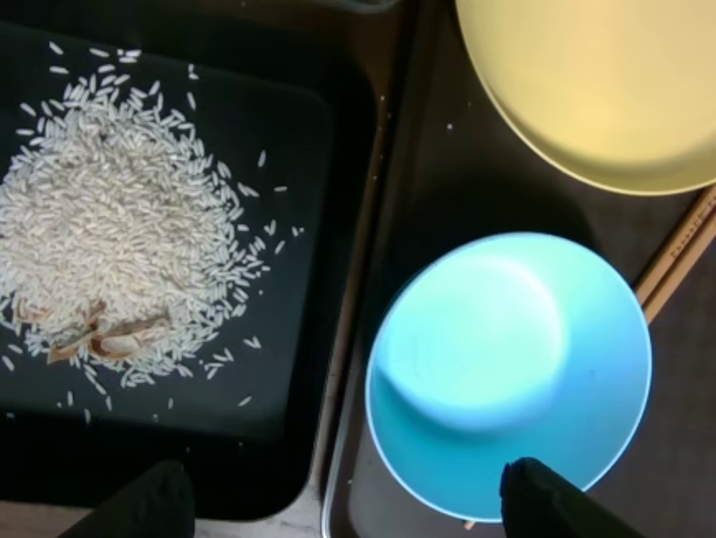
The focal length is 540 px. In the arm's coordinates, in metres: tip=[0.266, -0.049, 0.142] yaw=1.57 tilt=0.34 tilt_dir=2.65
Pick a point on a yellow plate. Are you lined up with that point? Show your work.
Yellow plate: pixel (649, 89)
Where the gripper would land: (286, 321)
Gap right in the image ~ 0.168 m
Gap up in the image ~ 0.106 m
Image right, in the arm's axes = (cos(yaw), sin(yaw)) = (cos(1.57), sin(1.57)) = (0.001, 1.000)
Image up, in the arm's axes = (-sin(yaw), cos(yaw)) = (-1.000, 0.001)
Move = gap right * image right + gap up * image up = 0.168 * (0.001, 1.000) + 0.106 * (-1.000, 0.001) = (-0.106, 0.168) m
Goal = tip + move = (0.266, -0.049) + (-0.106, 0.168) = (0.160, 0.119) m
Length of the move = sqrt((-0.106)**2 + 0.168**2) = 0.199 m
Lined up (within 0.02 m)? 0.199 >= 0.02, so no
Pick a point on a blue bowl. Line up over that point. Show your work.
Blue bowl: pixel (510, 378)
Where the gripper would land: (286, 321)
Gap right in the image ~ 0.108 m
Gap up in the image ~ -0.031 m
Image right, in the arm's axes = (cos(yaw), sin(yaw)) = (cos(1.57), sin(1.57)) = (0.001, 1.000)
Image up, in the arm's axes = (-sin(yaw), cos(yaw)) = (-1.000, 0.001)
Move = gap right * image right + gap up * image up = 0.108 * (0.001, 1.000) + (-0.031) * (-1.000, 0.001) = (0.031, 0.108) m
Goal = tip + move = (0.266, -0.049) + (0.031, 0.108) = (0.297, 0.059) m
Length of the move = sqrt(0.031**2 + 0.108**2) = 0.112 m
Already lined up (within 0.02 m)? 0.112 >= 0.02, so no
